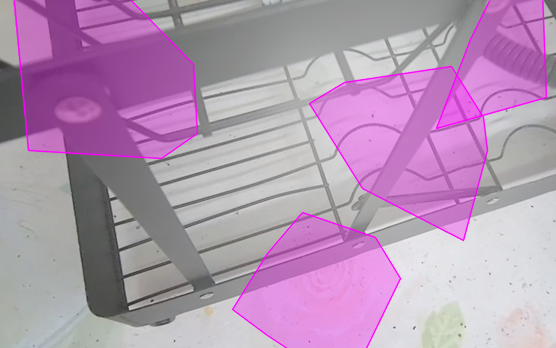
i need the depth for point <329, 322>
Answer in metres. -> ~0.302 metres
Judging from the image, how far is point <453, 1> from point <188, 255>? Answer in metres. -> ~0.146 metres
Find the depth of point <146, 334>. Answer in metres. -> ~0.303 metres
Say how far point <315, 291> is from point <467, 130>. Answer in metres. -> ~0.170 metres
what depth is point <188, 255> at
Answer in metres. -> ~0.197 metres
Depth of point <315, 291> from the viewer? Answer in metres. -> ~0.310 metres
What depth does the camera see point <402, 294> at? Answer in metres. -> ~0.308 metres
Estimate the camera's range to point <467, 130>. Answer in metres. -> ~0.333 metres
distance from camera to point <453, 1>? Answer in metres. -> ~0.101 metres
